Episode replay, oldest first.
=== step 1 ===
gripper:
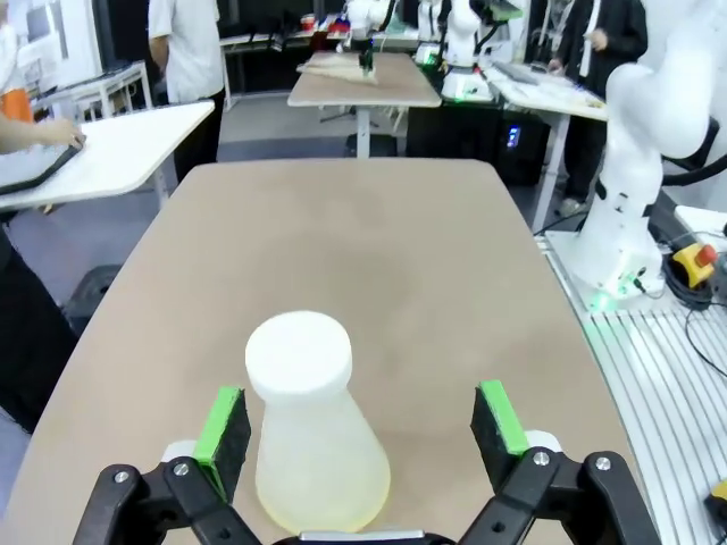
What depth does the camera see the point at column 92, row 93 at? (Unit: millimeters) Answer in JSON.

{"value_mm": 2785}

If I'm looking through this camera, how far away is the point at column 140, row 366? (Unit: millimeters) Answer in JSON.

{"value_mm": 390}

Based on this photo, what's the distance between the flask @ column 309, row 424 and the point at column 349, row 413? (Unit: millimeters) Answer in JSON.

{"value_mm": 30}

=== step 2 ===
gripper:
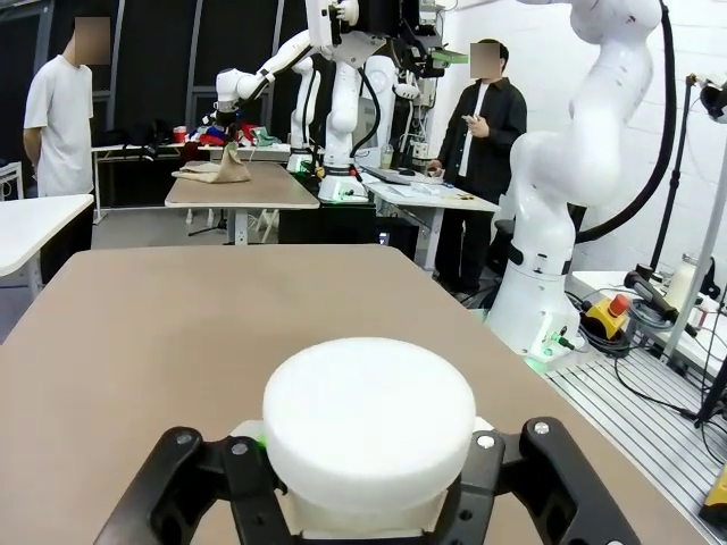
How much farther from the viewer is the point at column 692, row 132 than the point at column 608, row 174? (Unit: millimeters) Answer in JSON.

{"value_mm": 1073}

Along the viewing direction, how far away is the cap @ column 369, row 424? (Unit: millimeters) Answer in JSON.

{"value_mm": 95}

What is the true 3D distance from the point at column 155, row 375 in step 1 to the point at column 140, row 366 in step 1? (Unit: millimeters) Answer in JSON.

{"value_mm": 25}

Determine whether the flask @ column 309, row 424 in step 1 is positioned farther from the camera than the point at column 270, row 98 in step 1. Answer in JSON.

{"value": false}

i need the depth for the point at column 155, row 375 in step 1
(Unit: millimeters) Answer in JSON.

{"value_mm": 382}

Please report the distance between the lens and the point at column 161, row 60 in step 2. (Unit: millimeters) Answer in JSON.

{"value_mm": 3514}

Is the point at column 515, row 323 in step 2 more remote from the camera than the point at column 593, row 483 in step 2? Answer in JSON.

{"value": true}

